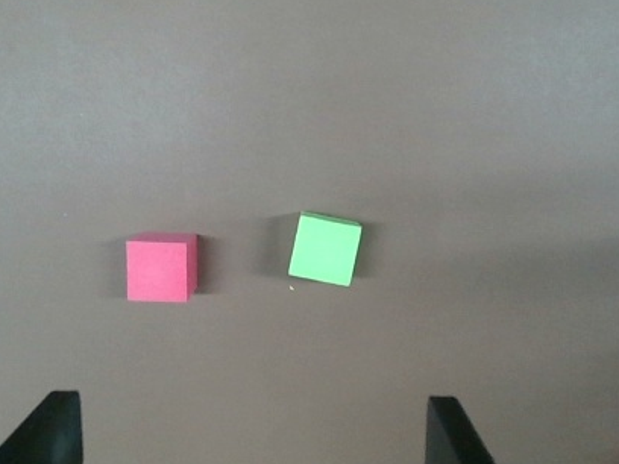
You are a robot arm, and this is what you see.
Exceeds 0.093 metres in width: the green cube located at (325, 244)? no
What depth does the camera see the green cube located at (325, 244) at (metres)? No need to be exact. ~0.57 metres
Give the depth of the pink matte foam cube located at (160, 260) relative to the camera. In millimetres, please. ~570 millimetres
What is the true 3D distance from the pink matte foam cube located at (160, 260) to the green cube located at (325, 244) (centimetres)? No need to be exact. ~16 centimetres
